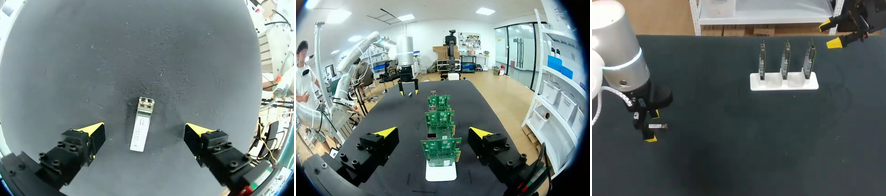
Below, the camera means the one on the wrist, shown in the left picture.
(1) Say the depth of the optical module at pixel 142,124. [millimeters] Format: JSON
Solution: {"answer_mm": 98}
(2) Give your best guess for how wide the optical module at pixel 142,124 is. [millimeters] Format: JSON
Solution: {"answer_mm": 14}
